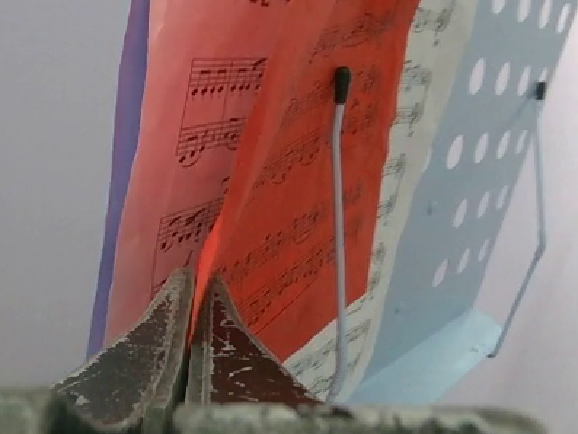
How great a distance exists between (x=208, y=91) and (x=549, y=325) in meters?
0.730

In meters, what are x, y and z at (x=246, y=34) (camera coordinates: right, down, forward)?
(-0.011, -0.048, 0.163)

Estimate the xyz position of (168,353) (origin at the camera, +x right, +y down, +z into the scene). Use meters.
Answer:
(-0.018, 0.020, 0.092)

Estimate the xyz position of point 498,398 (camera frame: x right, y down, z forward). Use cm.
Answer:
(26.3, 22.9, 82.6)

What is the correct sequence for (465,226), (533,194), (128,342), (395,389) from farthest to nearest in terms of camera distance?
(533,194)
(465,226)
(395,389)
(128,342)

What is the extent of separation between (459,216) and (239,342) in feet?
1.105

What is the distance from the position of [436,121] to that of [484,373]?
62.1 centimetres

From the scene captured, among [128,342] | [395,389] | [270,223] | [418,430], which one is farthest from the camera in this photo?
[395,389]

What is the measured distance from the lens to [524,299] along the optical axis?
80.6 cm

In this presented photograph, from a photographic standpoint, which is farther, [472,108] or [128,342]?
[472,108]

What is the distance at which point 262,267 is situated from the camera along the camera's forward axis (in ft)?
0.675

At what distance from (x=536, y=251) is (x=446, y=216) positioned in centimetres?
45.9

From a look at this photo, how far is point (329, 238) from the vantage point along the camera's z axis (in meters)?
0.244

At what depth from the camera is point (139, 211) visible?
0.152 meters

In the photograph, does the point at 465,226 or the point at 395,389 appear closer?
the point at 395,389

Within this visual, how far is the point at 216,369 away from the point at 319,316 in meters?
0.173

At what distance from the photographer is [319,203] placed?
0.231 metres

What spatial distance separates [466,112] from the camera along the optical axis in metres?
0.358

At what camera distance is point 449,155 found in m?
0.359

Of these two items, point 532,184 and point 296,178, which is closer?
point 296,178

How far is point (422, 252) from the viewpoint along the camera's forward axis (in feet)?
1.251

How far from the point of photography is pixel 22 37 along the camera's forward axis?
1.742 feet

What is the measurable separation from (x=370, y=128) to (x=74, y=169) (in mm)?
420
